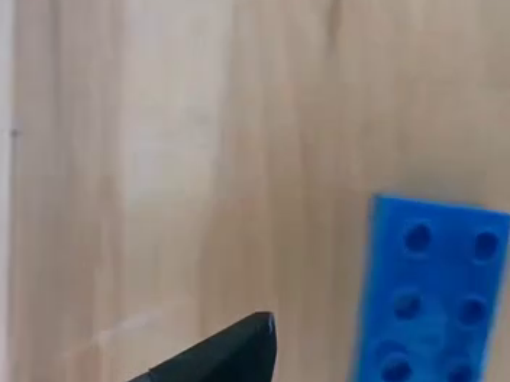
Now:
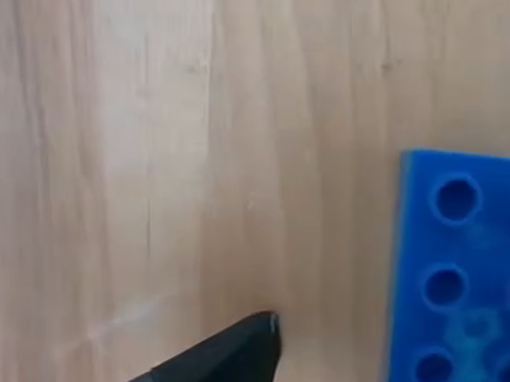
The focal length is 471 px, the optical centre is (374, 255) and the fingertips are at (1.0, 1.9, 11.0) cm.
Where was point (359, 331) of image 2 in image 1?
[332, 340]
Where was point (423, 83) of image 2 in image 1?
[393, 141]
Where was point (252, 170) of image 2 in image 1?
[250, 205]
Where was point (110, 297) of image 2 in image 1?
[119, 305]
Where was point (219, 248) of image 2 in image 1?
[217, 266]
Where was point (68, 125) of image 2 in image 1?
[94, 157]
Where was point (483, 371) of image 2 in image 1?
[434, 373]
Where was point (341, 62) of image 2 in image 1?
[328, 123]
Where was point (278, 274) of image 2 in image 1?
[267, 290]
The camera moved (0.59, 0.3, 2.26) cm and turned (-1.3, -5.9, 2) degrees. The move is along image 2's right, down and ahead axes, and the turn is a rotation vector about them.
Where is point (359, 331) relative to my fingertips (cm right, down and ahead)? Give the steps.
In image 1: (332, 340)
Lens distortion: small
Without the rotation = (332, 340) rotated by (1.3, 5.9, -2) degrees = (383, 329)
Shift in x = 383 - 359 = 24 px
Pixels from centre = 383 - 374 = 9 px
Depth = (focal length * move right - pixels from centre * move ahead) / shift = (471 * 0.59 - 9 * 2.26) / 24 = (277.89 - 20.34) / 24 = 257.55 / 24 = 10.7 cm
Right of the camera = (x - centre x) * depth / focal length = (359 - 374) * 10.7 / 471 = -0.3 cm
Down from the camera = (y - centre y) * depth / focal length = (331 - 255) * 10.7 / 471 = 1.7 cm
From the fingertips = (right, down, depth) - fingertips = (-0.3, 1.7, 10.7) - (1.0, 1.9, 11.0) = (-1.3, -0.2, -0.3) cm
If I closed now, would that point be between the fingertips? yes
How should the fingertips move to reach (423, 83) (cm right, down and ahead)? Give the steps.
In image 1: (393, 141)
Lens distortion: small
Without the rotation = (393, 141) rotated by (1.3, 5.9, -2) degrees = (438, 127)
Shift in y = 127 - 83 = 44 px
Pixels from centre = 127 - 255 = -128 px
Depth = (focal length * move down - pixels from centre * move ahead) / shift = (471 * 0.3 - (-128) * 2.26) / 44 = (141.3 - (-289.28)) / 44 = 430.58 / 44 = 9.8 cm
Right of the camera = (x - centre x) * depth / focal length = (423 - 374) * 9.8 / 471 = 1.0 cm
Down from the camera = (y - centre y) * depth / focal length = (83 - 255) * 9.8 / 471 = -3.6 cm
From the fingertips = (right, down, depth) - fingertips = (1.0, -3.6, 9.8) - (1.0, 1.9, 11.0) = (0.0, -5.5, -1.2) cm
If I closed now, would that point be between the fingertips? no
